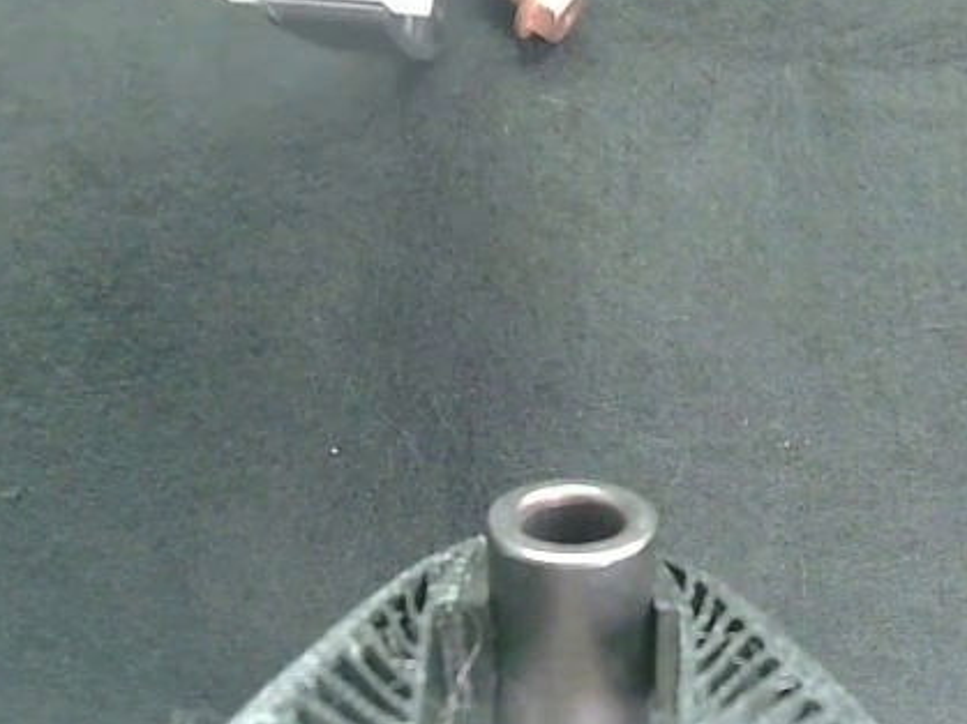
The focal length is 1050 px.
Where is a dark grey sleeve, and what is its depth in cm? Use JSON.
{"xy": [571, 644], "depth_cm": 11.9}
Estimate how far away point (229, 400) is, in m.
0.238
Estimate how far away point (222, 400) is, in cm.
23.8
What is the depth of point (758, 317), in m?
0.258
